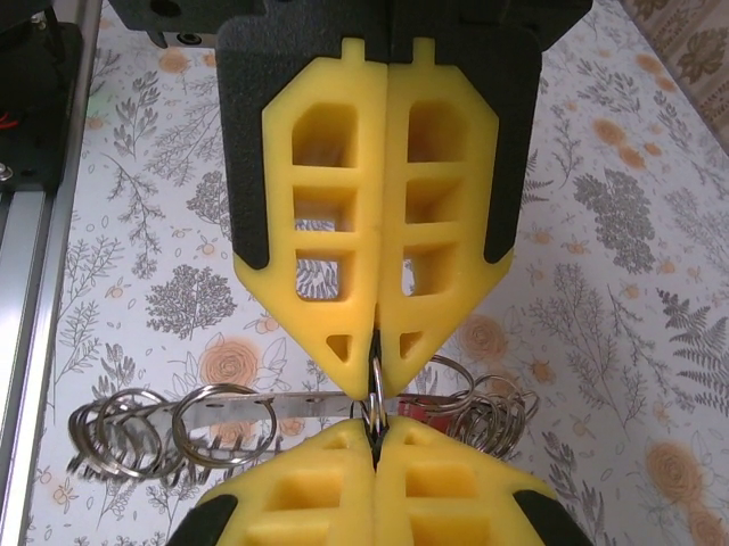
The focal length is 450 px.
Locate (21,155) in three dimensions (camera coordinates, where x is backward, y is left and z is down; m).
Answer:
(-0.350, 0.276, -0.094)

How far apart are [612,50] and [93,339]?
698mm

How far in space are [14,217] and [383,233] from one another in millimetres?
376

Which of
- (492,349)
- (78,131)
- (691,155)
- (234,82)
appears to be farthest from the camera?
(691,155)

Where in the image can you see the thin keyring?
(375, 395)

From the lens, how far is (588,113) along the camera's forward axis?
1.723 ft

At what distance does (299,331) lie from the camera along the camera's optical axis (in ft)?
0.275

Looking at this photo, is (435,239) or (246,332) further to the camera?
(246,332)

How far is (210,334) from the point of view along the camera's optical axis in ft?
1.049

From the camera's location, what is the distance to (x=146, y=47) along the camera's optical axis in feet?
1.462

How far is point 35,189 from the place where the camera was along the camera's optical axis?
34.7 cm

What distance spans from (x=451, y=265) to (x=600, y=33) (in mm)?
702

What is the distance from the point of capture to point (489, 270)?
0.085 m

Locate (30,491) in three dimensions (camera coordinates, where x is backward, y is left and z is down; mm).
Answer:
(-257, 197, 128)

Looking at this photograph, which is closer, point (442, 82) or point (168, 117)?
point (442, 82)

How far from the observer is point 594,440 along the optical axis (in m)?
0.334

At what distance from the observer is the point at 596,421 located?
1.119 feet

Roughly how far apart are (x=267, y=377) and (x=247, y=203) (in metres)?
0.258
